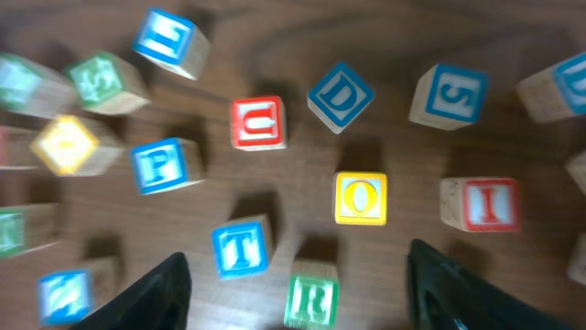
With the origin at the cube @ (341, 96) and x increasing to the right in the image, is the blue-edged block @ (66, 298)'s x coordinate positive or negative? Negative
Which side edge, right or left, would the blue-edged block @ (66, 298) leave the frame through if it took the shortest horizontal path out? Left
